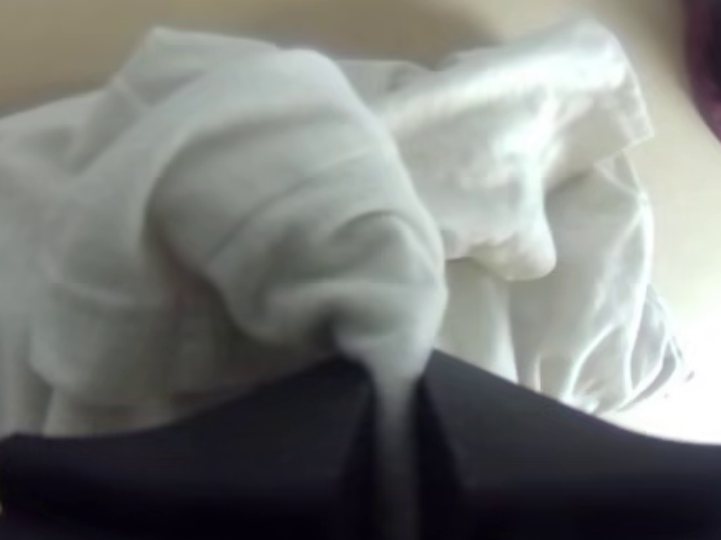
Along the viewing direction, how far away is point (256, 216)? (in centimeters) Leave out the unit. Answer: 11.1
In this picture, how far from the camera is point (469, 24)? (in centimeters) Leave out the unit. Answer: 28.6
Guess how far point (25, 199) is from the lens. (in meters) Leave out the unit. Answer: 0.161
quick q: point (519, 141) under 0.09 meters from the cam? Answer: No.
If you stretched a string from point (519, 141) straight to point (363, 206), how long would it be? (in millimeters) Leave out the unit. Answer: 121
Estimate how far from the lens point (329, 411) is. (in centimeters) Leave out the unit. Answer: 7.2
